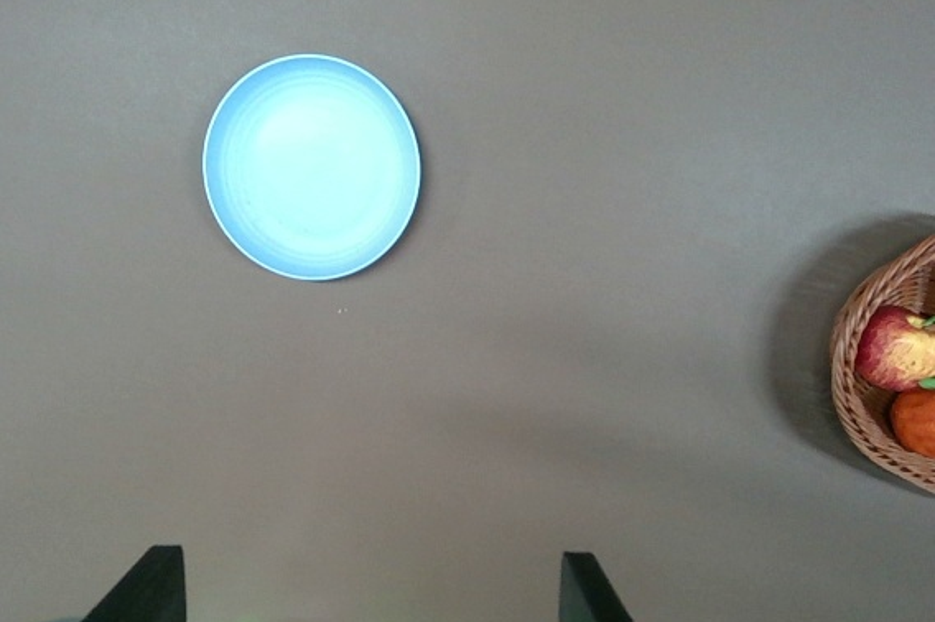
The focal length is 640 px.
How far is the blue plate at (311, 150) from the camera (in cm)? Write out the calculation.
Actual size ~ 20.0 cm
Edge pixels: (213, 117), (410, 216)
Size in the image = sqrt((410 - 213)**2 + (216 - 117)**2) = 220 px
Distance = focal length * actual size / size in the image = 640 * 20.0 / 220 = 58.2 cm
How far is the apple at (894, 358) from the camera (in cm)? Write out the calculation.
Actual size ~ 7.4 cm
Edge pixels: (894, 306), (894, 390)
Size in the image = 390 - 306 = 84 px
Distance = focal length * actual size / size in the image = 640 * 7.4 / 84 = 56.4 cm
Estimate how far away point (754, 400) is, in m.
0.642
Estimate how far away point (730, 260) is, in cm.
61.2
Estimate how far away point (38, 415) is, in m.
0.674
